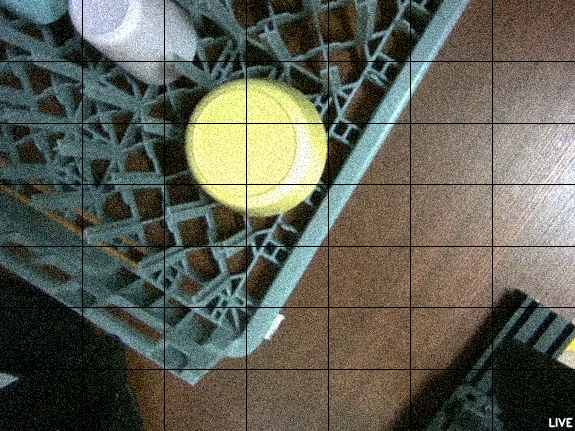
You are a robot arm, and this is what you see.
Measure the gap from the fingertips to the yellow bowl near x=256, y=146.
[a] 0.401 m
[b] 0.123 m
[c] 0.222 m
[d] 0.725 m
[c] 0.222 m

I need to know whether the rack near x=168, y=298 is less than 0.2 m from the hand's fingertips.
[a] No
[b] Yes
[a] No

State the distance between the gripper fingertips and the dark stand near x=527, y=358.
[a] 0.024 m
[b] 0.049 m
[b] 0.049 m

